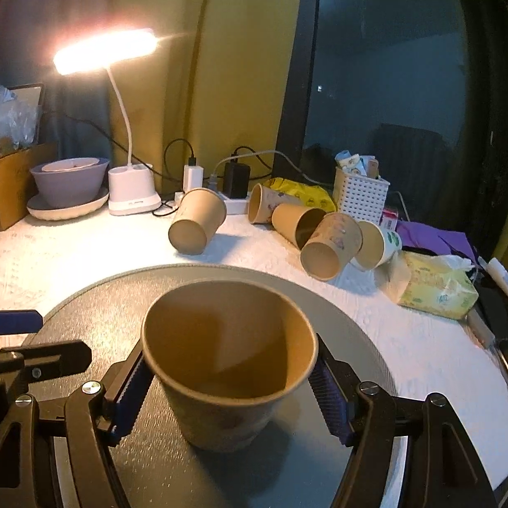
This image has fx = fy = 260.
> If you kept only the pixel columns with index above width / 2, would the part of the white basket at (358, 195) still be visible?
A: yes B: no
A
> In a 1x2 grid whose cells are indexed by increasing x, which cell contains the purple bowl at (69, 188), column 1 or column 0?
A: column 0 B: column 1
A
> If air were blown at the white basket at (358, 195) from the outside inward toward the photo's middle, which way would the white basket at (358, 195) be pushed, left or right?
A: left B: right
A
